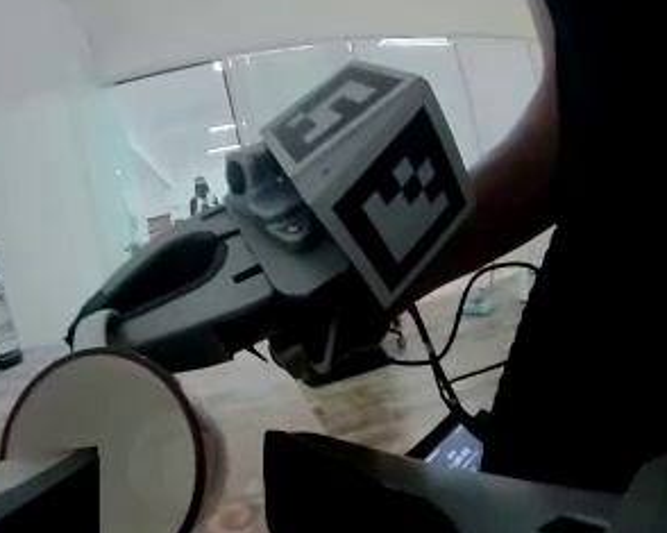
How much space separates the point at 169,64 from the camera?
2.477 metres

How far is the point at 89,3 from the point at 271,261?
11.358 ft

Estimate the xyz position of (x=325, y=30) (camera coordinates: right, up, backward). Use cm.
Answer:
(8.0, 221.5, -299.8)

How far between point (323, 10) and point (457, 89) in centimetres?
171.8

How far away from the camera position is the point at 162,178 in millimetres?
2898

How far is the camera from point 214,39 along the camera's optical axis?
2586 mm

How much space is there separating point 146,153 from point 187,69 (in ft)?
2.903

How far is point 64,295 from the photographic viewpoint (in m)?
0.958

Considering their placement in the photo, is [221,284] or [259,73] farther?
[259,73]

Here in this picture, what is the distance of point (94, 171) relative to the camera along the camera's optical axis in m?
1.549

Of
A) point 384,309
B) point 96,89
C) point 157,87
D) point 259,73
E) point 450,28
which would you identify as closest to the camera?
point 384,309

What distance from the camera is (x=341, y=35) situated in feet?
10.095

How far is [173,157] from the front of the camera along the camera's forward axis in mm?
2891

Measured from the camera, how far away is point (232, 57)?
273.6 centimetres

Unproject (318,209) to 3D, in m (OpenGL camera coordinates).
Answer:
(-0.004, 0.018, -0.113)

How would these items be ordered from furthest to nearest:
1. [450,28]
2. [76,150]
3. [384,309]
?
[450,28] → [76,150] → [384,309]

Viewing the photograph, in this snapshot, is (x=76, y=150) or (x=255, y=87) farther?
(x=255, y=87)

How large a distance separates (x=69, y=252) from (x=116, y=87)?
226.9 centimetres

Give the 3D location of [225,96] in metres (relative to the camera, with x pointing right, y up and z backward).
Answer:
(-0.903, 1.618, -2.918)

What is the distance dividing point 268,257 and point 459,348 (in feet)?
9.146

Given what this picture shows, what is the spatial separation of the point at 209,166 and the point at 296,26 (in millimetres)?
1571

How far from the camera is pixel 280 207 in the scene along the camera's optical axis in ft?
0.471

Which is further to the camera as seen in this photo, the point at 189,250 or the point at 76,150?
the point at 76,150
